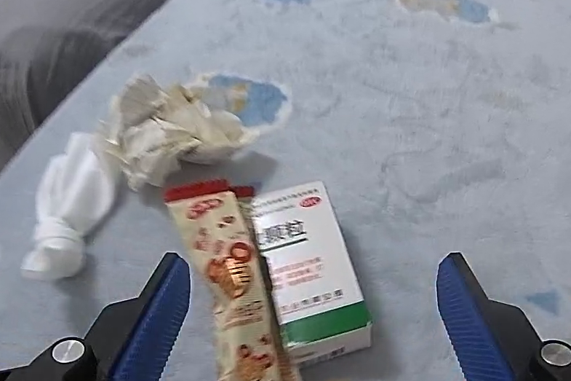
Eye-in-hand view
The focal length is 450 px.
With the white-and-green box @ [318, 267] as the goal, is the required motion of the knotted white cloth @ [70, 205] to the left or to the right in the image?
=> right
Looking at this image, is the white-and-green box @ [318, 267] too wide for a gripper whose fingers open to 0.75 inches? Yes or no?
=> yes
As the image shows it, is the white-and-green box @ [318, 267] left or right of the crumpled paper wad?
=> right
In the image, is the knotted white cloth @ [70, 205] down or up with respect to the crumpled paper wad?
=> down
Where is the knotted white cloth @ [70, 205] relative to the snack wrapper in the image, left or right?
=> left
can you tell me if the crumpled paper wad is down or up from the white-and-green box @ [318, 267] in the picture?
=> up
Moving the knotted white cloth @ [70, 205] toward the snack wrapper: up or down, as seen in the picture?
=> down
